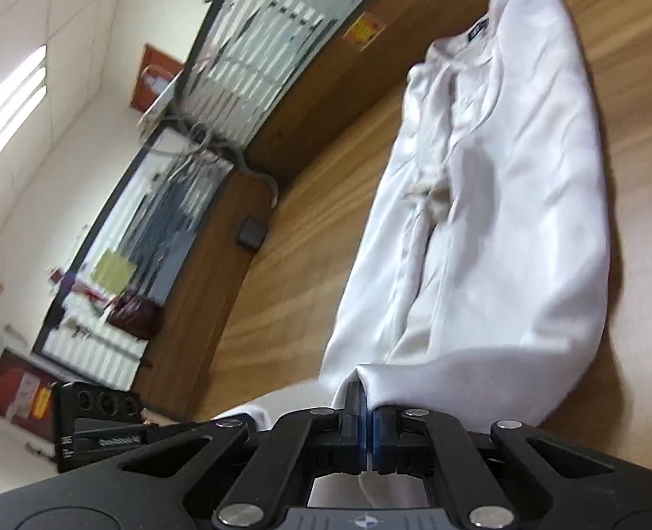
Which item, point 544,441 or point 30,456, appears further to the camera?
point 30,456

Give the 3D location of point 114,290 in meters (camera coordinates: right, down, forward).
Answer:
(-0.430, 0.045, 0.780)

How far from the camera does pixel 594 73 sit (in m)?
0.24

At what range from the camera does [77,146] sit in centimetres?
365.2

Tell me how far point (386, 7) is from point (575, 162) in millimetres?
456

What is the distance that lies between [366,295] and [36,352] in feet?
2.25

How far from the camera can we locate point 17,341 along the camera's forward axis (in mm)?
2876

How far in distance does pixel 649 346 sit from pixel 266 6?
2.419 ft

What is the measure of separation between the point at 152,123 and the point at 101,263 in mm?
345

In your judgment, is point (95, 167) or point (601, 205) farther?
point (95, 167)

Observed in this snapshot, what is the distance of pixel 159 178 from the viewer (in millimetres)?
902

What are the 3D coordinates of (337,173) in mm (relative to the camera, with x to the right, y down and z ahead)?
(18, -151, 690)

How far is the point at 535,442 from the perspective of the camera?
76 millimetres

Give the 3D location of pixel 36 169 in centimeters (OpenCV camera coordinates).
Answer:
(-288.8, -97.5, 338.4)

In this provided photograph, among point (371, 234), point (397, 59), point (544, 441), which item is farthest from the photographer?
point (397, 59)

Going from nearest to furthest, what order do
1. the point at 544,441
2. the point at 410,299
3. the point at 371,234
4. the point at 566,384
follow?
the point at 544,441
the point at 566,384
the point at 410,299
the point at 371,234

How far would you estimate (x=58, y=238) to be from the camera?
10.949 feet

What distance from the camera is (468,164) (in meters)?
0.30

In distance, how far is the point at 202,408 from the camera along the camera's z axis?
29.33 inches

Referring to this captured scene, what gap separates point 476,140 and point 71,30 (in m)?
3.85

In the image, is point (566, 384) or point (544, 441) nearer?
point (544, 441)

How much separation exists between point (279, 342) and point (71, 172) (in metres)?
4.03

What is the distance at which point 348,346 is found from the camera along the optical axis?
14.05 inches
